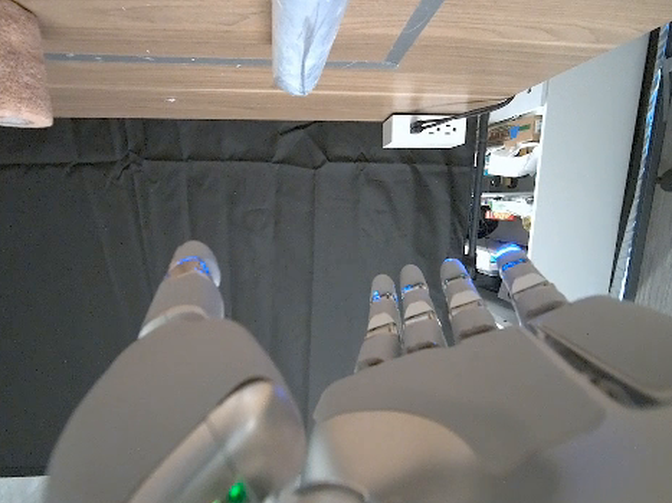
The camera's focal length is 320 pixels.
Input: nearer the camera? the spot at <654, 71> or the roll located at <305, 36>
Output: The roll located at <305, 36> is closer to the camera.
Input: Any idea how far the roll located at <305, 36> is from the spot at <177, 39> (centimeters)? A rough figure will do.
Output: Approximately 19 centimeters.
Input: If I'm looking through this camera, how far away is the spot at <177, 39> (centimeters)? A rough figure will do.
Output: I'd say 31 centimeters.
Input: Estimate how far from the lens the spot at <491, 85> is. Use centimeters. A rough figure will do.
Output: Maybe 44 centimeters.
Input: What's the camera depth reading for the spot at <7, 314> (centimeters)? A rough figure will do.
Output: 76 centimeters, roughly.
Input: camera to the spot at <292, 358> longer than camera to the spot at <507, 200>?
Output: no
